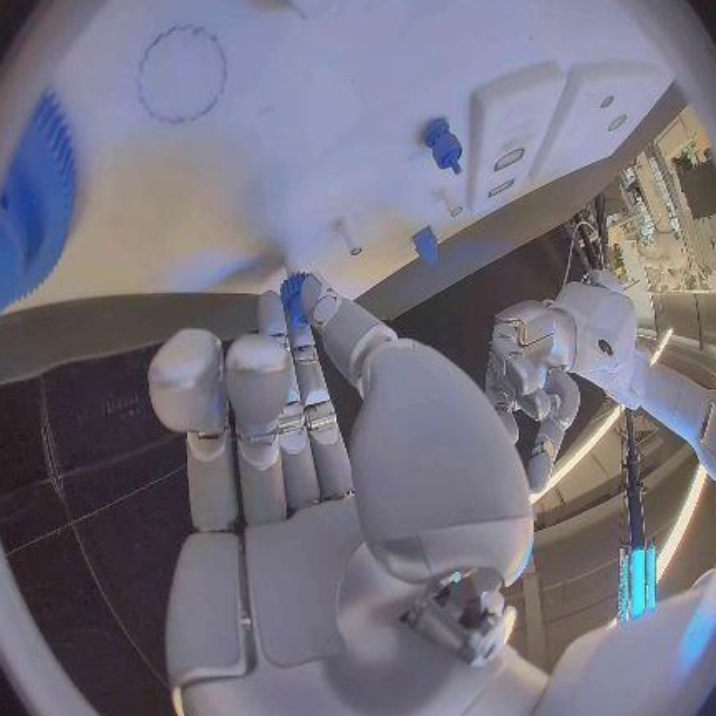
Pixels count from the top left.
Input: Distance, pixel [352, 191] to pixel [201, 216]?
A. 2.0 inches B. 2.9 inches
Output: B
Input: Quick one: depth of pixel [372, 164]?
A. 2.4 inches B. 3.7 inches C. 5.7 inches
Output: B
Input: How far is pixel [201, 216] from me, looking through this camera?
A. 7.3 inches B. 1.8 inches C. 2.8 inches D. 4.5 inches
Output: C
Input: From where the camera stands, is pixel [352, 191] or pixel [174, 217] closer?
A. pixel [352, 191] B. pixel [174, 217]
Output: B
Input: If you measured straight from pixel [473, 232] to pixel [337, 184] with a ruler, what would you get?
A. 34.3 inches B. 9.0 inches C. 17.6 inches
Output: B
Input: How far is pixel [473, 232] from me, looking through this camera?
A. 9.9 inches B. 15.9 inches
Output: A
